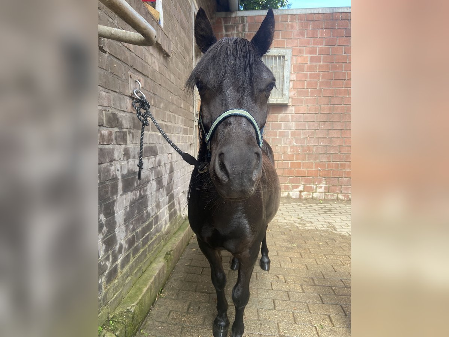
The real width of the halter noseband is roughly 7.4 inches.
